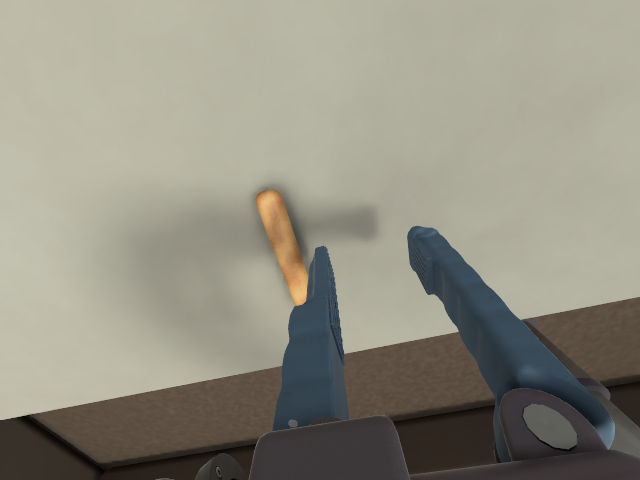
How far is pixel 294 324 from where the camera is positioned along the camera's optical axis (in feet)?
0.384

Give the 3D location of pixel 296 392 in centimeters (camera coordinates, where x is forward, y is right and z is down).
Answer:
(8.5, -0.9, 5.8)

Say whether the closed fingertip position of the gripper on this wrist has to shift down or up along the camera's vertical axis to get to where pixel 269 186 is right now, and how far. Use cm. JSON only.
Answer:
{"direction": "up", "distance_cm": 7.3}

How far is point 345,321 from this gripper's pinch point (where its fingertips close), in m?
0.133

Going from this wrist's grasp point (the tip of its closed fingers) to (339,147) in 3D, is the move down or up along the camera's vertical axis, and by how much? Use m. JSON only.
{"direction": "up", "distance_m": 0.105}

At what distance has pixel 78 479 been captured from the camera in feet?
6.101

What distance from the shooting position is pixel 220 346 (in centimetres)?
31.4

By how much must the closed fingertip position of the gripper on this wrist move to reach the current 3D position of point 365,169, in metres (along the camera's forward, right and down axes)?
(0.014, 0.034, -0.088)

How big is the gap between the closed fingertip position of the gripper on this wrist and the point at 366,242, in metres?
0.065

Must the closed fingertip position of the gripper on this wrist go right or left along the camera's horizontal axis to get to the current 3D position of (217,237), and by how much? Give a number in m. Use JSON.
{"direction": "left", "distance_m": 0.121}

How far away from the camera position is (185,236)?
0.242 metres

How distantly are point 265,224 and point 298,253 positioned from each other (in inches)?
1.81

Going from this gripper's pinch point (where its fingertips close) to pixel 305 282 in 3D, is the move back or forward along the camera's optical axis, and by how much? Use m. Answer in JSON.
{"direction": "forward", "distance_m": 0.047}

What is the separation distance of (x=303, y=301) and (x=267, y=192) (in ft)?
0.421

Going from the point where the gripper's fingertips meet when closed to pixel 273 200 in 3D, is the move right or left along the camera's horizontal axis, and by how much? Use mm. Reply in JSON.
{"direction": "left", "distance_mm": 53}

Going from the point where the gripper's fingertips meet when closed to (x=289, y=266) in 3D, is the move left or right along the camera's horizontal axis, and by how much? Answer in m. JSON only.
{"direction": "left", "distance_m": 0.042}

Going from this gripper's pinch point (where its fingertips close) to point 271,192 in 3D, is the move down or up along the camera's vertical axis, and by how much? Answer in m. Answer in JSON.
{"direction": "up", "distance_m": 0.064}

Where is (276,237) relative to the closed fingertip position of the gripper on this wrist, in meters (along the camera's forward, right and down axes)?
(0.020, -0.053, -0.022)

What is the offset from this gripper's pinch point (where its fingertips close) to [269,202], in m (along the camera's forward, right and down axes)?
(0.005, -0.057, -0.054)

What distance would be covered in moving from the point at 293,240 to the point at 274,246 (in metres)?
0.020
